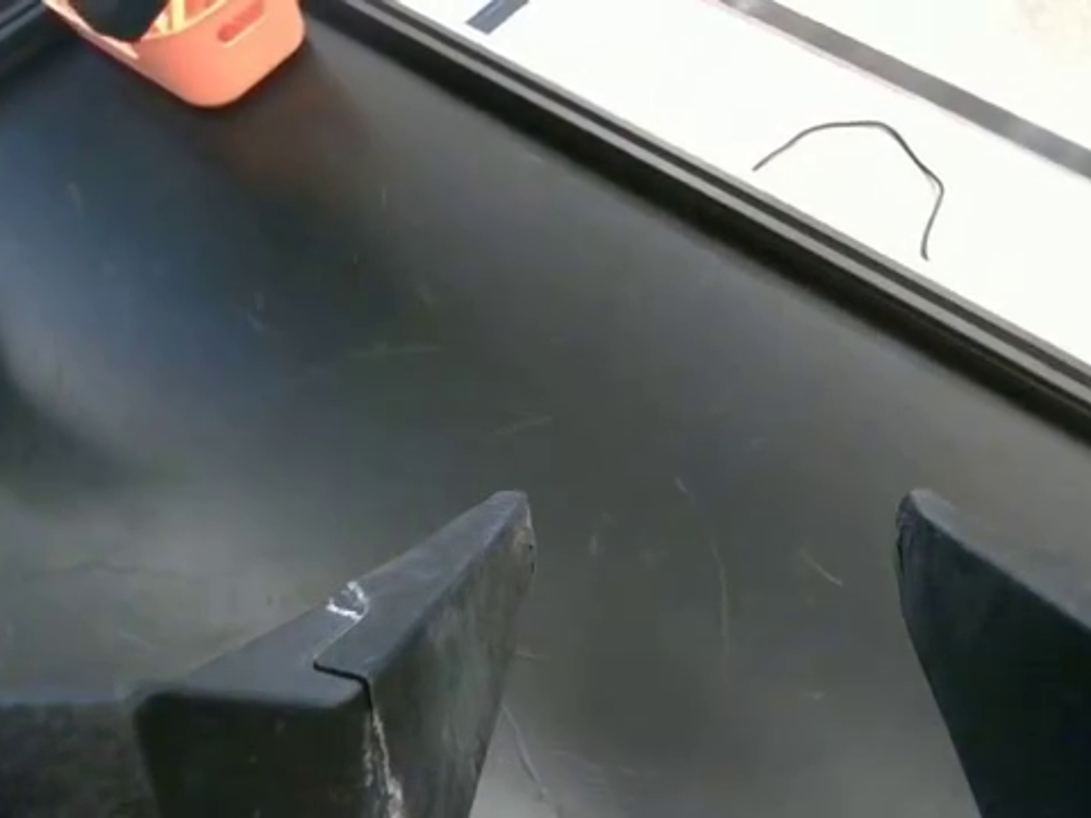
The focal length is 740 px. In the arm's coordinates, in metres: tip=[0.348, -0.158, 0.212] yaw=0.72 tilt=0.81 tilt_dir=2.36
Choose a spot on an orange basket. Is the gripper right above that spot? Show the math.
Orange basket: pixel (217, 44)
Going straight down, the gripper lands at: (718, 682)
Error right in the image ≈ -0.266 m
Error up in the image ≈ 0.322 m
Image right, in the arm's axes = (cos(yaw), sin(yaw)) = (cos(0.72), sin(0.72)) = (0.752, 0.659)
Image up, in the arm's axes = (-sin(yaw), cos(yaw)) = (-0.659, 0.752)
Move = error right · image right + error up · image up = -0.266 · (0.752, 0.659) + 0.322 · (-0.659, 0.752) = (-0.412, 0.067) m
Goal = tip + move = (0.348, -0.158) + (-0.412, 0.067) = (-0.064, -0.091) m
Distance to move = √((-0.412)² + 0.067²) = 0.417 m
Lined up (within 0.02 m)? 0.417 ≥ 0.02, so no
